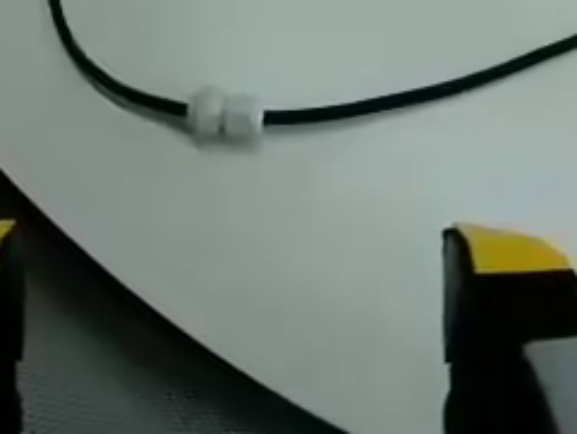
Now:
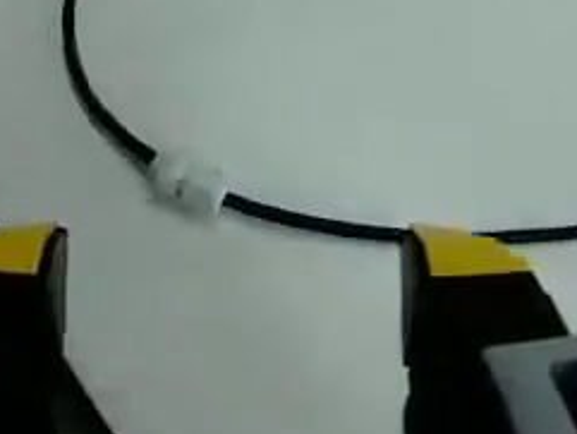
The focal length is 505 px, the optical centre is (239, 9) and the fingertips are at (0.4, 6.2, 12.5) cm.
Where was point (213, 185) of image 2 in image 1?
[250, 109]
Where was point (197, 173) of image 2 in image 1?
[233, 104]
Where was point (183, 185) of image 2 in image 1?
[224, 120]
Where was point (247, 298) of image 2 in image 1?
[309, 199]
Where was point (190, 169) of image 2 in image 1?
[225, 102]
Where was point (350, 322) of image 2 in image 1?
[421, 182]
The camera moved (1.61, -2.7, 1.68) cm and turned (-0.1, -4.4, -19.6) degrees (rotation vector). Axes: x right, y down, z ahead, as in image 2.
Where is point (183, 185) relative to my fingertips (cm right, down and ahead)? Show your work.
Same point in image 1: (224, 120)
Lens distortion: too large to triangulate
Estimated depth ≈ 19.8 cm
Right of the camera ≈ -2.3 cm
Down from the camera ≈ 7.3 cm
Offset = (right, down, depth) - fingertips = (-2.3, 7.3, 19.8) - (0.4, 6.2, 12.5) = (-2.7, 1.1, 7.3) cm
Would closing now pinch that exact spot? no
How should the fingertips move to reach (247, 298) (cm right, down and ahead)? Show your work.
Same point in image 1: (309, 199)
Lens distortion: too large to triangulate
Estimated depth ≈ 17.7 cm
Right of the camera ≈ 0.3 cm
Down from the camera ≈ 11.5 cm
Offset = (right, down, depth) - fingertips = (0.3, 11.5, 17.7) - (0.4, 6.2, 12.5) = (-0.1, 5.3, 5.2) cm
Would closing now pinch that exact spot? no
